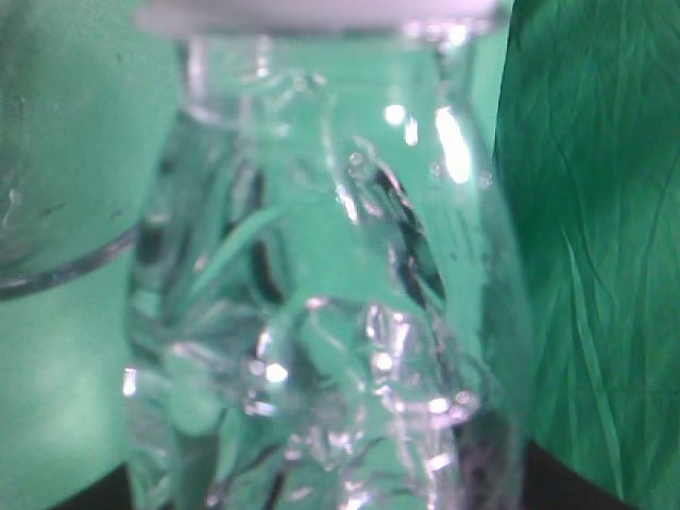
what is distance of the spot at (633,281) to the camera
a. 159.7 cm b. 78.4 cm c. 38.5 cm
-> c. 38.5 cm
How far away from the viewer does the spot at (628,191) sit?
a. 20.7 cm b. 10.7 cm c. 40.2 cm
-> c. 40.2 cm
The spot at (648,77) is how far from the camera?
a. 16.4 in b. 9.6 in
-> a. 16.4 in
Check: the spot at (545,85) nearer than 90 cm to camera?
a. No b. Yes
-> b. Yes
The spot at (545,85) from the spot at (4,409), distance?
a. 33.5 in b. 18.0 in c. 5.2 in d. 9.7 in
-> b. 18.0 in
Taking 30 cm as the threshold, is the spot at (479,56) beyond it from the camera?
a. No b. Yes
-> b. Yes
